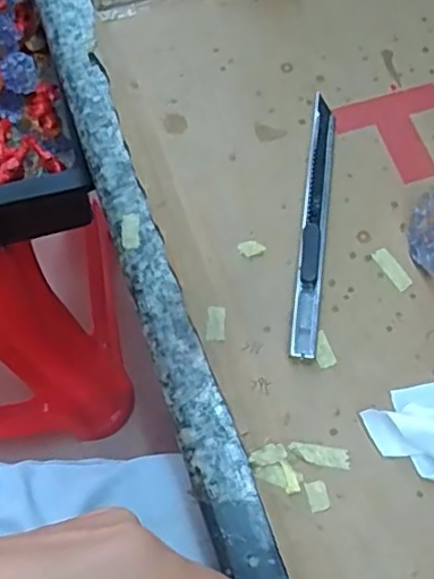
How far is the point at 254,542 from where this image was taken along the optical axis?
24.6 centimetres

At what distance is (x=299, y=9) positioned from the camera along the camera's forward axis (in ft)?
1.126

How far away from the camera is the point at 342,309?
27.7 centimetres

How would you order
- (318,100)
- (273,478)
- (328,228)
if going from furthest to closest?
(318,100)
(328,228)
(273,478)

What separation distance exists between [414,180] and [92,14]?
0.187 meters

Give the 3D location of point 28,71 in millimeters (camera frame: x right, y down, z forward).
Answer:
(-165, -190, 585)

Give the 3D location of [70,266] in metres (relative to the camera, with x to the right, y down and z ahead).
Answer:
(-0.259, -0.039, 1.159)

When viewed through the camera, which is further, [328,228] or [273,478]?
[328,228]

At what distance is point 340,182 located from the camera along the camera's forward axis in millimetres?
302

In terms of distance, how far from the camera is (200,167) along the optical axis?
30.5 centimetres

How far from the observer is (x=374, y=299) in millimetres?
279

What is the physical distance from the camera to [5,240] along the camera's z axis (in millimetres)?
554

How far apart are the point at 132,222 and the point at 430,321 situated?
0.142m

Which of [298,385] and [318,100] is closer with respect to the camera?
[298,385]

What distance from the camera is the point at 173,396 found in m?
0.270

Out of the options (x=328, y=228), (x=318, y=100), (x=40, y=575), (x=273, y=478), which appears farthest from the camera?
(x=318, y=100)

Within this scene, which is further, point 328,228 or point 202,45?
point 202,45

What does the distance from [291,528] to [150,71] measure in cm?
22.5

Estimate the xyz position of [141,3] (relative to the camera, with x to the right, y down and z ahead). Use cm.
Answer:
(-3.9, -14.8, 34.7)

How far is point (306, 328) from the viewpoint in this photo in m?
0.268

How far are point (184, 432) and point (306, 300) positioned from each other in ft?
0.247

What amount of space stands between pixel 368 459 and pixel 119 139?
7.51 inches
